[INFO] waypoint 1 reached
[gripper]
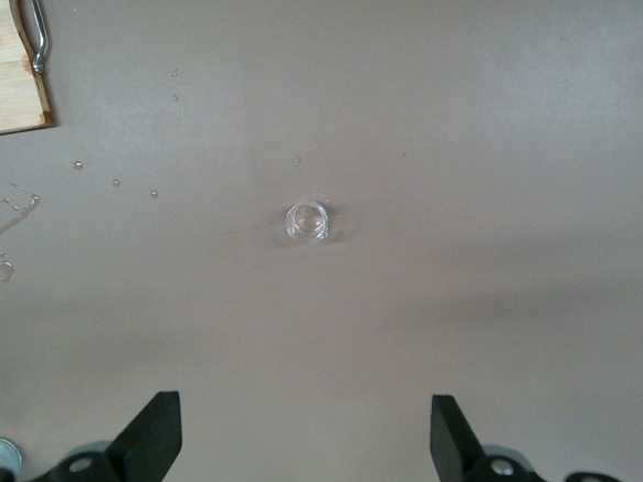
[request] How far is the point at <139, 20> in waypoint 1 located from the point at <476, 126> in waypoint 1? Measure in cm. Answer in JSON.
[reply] {"answer_cm": 42.4}
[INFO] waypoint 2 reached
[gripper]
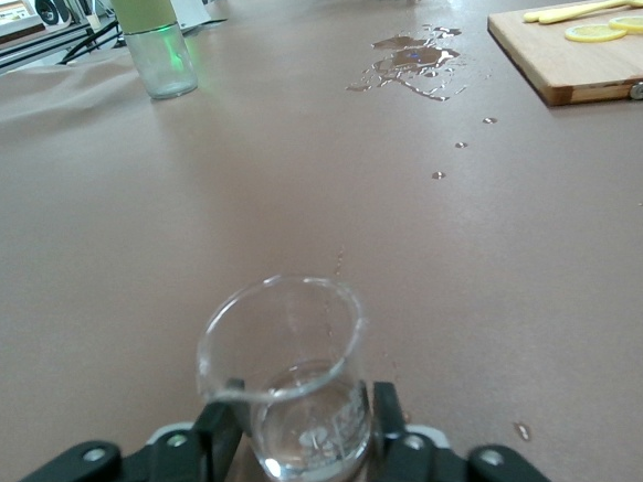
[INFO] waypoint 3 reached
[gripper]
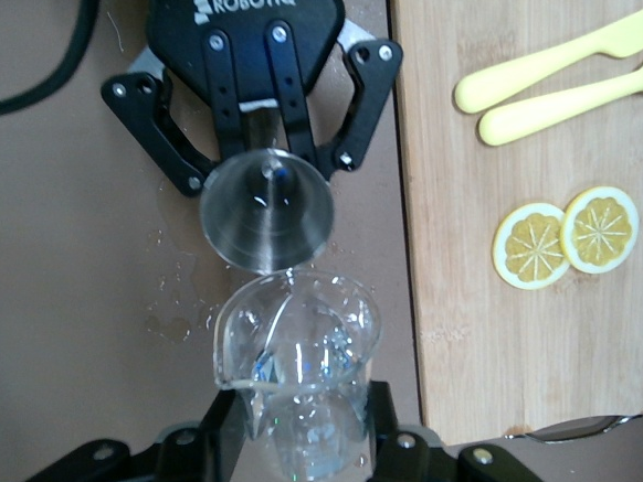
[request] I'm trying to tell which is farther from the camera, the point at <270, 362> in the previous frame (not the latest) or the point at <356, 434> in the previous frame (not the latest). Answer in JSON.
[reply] {"answer": "point at <270, 362> in the previous frame (not the latest)"}
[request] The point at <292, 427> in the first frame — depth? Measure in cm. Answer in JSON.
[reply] {"answer_cm": 60.9}
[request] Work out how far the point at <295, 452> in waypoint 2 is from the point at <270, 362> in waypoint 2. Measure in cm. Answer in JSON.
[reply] {"answer_cm": 4.0}
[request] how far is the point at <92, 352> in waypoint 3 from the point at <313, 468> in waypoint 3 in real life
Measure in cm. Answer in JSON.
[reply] {"answer_cm": 22.5}
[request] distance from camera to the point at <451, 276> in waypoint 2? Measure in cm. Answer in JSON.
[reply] {"answer_cm": 21.4}
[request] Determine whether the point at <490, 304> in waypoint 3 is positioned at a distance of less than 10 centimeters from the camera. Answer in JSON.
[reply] {"answer": false}
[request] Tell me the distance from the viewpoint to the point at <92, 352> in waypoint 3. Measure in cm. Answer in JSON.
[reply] {"answer_cm": 30.3}
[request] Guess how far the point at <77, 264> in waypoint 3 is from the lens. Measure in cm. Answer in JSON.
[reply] {"answer_cm": 29.0}
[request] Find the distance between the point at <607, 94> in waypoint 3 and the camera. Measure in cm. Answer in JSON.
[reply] {"answer_cm": 25.1}
